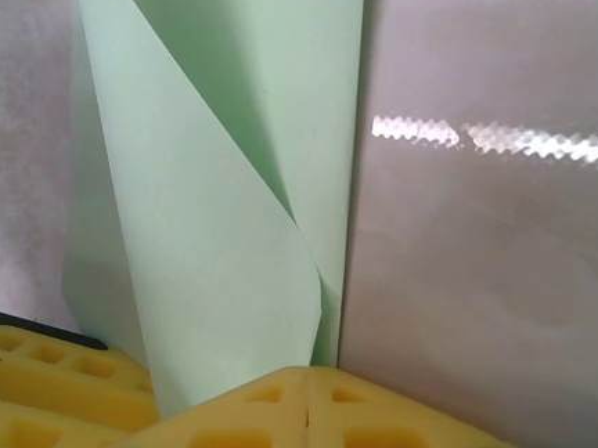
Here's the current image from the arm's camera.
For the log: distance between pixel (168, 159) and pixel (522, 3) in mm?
67 mm
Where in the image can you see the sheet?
(240, 129)
